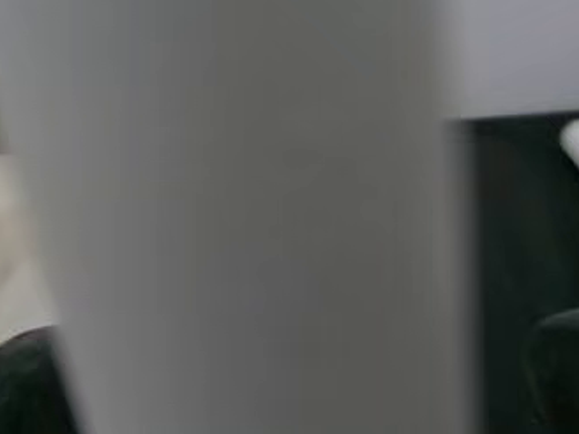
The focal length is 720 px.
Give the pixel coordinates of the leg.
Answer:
(230, 214)

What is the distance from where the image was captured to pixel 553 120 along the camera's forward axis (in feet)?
1.78

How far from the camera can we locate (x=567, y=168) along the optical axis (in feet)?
1.62

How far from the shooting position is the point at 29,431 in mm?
71

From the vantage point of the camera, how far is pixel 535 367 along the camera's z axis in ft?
0.32
